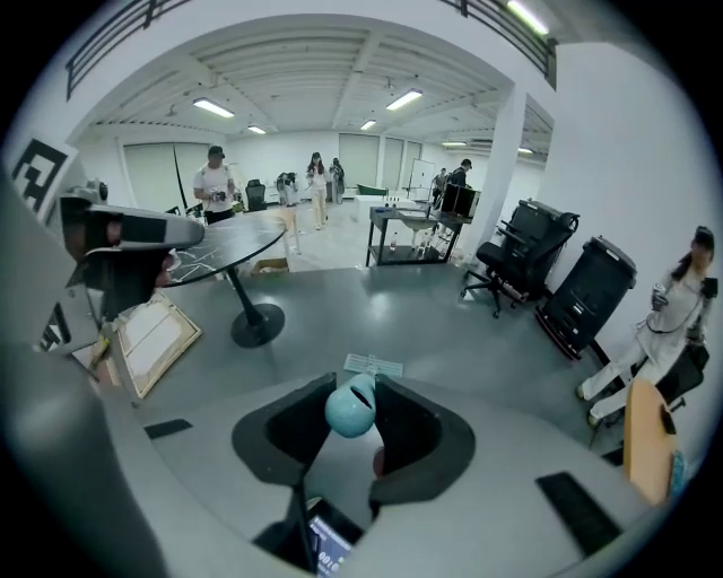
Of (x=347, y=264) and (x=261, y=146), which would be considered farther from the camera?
(x=261, y=146)

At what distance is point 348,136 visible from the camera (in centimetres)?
409.8

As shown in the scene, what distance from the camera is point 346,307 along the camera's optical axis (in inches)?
55.09

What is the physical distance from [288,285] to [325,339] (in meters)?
0.76

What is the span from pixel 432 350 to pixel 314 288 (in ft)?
3.71

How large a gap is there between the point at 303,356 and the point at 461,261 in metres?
2.11

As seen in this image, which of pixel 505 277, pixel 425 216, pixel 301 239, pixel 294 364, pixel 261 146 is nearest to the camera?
pixel 294 364

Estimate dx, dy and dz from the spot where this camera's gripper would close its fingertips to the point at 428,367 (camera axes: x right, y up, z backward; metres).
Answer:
(0.432, -0.449, -0.889)

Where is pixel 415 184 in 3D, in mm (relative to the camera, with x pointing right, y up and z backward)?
(1594, 3147, -4550)

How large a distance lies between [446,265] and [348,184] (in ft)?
14.88

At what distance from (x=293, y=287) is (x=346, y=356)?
0.89 metres

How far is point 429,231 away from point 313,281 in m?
1.61

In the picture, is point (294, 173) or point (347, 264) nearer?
point (347, 264)

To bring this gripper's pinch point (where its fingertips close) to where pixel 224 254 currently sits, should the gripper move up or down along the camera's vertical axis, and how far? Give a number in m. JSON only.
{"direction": "up", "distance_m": 0.193}

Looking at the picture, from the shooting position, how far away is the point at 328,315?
1.31 meters

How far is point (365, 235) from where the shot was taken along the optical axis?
10.645 ft

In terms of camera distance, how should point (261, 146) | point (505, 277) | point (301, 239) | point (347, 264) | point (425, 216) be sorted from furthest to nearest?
point (261, 146) > point (301, 239) > point (347, 264) > point (425, 216) > point (505, 277)

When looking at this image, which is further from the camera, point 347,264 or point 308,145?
point 308,145

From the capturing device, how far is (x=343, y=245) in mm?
2871

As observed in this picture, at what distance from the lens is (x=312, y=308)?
1364 mm

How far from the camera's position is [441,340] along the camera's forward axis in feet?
3.84

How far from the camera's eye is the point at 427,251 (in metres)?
2.19

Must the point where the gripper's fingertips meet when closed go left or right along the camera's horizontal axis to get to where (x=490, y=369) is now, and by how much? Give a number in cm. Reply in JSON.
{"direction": "right", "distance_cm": 90.6}

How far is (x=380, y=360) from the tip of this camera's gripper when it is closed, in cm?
100.6

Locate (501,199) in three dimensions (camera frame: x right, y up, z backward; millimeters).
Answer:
(1689, 1094, -1596)

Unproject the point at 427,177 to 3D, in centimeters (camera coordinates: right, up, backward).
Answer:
(198.6, 338.2, -446.5)

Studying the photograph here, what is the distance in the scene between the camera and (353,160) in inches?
180.47
